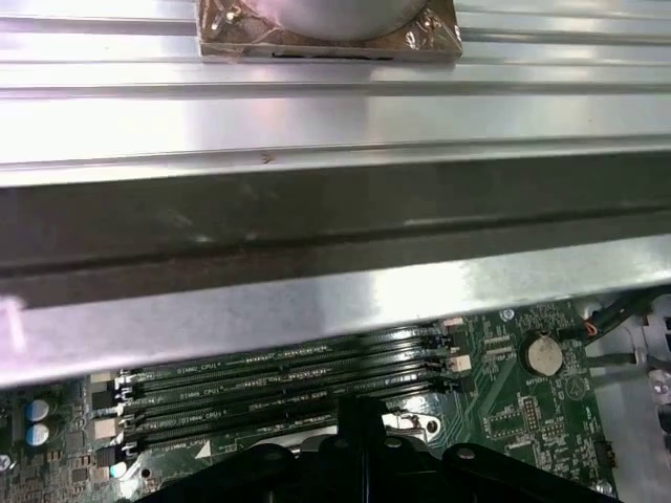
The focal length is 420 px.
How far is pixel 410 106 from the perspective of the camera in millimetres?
254

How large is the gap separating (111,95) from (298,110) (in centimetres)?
9.9

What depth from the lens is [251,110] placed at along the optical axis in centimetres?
23.2

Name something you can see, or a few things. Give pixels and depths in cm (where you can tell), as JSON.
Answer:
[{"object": "coin battery", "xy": [540, 355], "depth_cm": 20.9}, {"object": "case wall", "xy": [336, 220]}]

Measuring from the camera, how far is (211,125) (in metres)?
0.226

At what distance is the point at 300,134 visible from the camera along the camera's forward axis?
0.776ft

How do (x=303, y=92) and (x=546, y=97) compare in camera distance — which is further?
(x=546, y=97)

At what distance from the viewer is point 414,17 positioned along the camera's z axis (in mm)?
251

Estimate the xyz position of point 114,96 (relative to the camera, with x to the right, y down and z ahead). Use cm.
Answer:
(-11.4, -8.4, 21.6)

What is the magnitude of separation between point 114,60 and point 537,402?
0.284 metres

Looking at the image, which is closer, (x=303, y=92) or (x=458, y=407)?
(x=458, y=407)

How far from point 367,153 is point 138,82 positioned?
0.427 feet

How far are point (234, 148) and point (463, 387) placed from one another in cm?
16.8

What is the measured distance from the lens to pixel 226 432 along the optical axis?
0.176m

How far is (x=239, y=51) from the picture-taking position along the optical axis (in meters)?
0.232

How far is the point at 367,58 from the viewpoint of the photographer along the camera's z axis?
0.824ft

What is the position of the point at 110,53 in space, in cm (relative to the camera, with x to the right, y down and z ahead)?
(-11.8, -10.8, 21.9)

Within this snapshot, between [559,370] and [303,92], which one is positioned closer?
[559,370]
